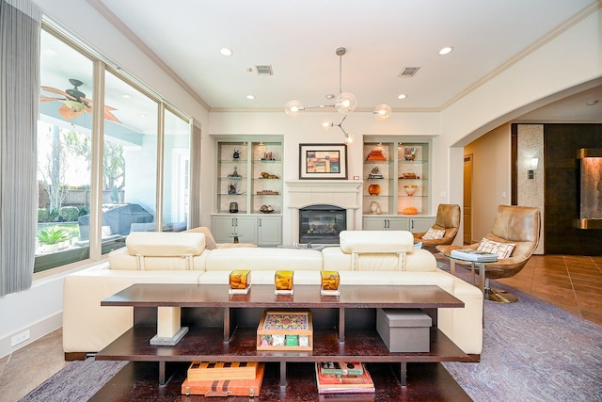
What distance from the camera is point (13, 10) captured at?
1.89m

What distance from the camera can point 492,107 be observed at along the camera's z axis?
4059mm

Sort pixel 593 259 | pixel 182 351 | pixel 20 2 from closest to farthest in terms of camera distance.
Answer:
pixel 182 351, pixel 20 2, pixel 593 259

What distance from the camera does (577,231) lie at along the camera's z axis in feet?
18.0

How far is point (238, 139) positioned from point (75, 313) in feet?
15.8

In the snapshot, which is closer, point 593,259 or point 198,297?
point 198,297

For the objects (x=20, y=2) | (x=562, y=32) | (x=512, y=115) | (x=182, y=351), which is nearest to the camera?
(x=182, y=351)

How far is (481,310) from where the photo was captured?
1731mm

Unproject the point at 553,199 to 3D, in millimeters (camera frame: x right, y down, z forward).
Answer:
(5292, -39, 5527)

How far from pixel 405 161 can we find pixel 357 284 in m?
5.20

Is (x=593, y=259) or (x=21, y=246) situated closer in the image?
(x=21, y=246)

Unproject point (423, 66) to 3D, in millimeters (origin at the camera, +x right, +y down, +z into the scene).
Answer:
(1759, -1928, 3781)

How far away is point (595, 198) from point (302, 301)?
24.0ft

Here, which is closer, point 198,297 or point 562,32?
point 198,297

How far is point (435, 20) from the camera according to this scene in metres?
2.78

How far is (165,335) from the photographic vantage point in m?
1.31

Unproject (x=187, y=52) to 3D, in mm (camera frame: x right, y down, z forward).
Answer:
(-1498, -1964, 3486)

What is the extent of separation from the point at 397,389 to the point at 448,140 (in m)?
5.24

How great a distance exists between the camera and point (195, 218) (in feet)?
16.6

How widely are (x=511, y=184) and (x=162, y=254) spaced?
6494mm

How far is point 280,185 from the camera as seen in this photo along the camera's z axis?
20.2 feet

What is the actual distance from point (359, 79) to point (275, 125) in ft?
7.04

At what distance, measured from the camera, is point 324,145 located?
18.6 ft
